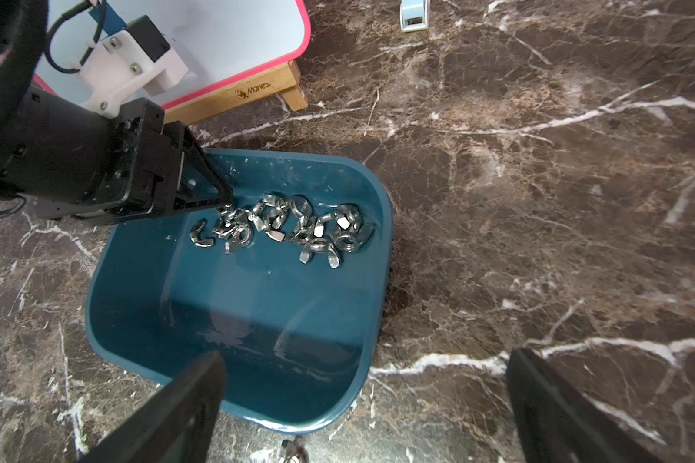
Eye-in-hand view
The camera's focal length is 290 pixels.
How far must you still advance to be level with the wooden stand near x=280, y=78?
9.2 inches

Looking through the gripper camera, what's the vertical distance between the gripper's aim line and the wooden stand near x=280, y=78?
2.5 inches up

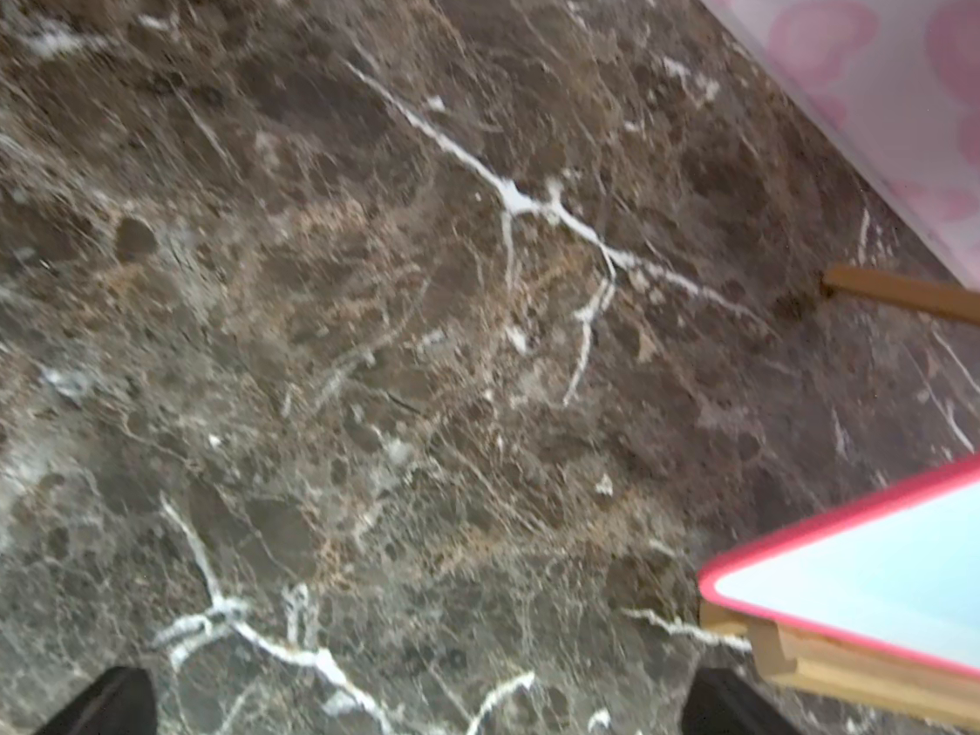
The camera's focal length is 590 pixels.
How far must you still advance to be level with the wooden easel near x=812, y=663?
4.2 inches

